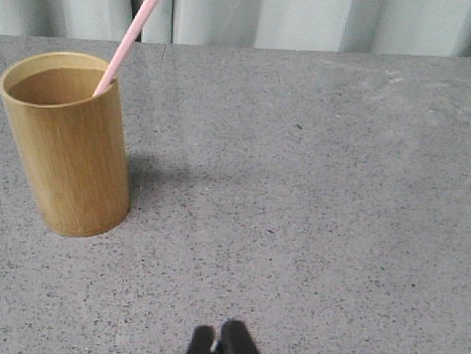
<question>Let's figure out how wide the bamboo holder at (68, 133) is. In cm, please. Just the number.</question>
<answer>7.8</answer>
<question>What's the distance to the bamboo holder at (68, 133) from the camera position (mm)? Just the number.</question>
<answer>342</answer>
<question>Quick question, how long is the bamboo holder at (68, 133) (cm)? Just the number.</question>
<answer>14.6</answer>
